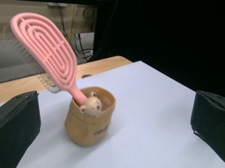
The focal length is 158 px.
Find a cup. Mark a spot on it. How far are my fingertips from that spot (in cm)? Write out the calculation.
Where the fingertips would meet: pixel (113, 95), depth ~ 11.2 cm
Cup: pixel (89, 119), depth ~ 23.8 cm
Ahead = object depth - fingertip depth = 23.8 - 11.2 = 12.6 cm
Right of the fingertips ~ -2.3 cm
Down from the fingertips ~ 4.3 cm
Distance = sqrt(ahead**2 + right**2 + down**2) = sqrt(12.6**2 + (-2.3)**2 + 4.3**2) = 13.5 cm
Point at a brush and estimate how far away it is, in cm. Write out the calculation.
Location: (47, 55)
Edges: (16, 14), (98, 113)
Size in the image = sqrt((98 - 16)**2 + (113 - 14)**2) = 129 px
True size ~ 16.5 cm
Depth = focal length * true size / size in the image = 158 * 16.5 / 129 = 20.2 cm
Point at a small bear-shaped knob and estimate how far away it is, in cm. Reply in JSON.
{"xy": [91, 105], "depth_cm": 22.0}
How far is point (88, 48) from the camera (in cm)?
202.8
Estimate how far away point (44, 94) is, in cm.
36.8
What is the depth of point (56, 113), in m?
0.33
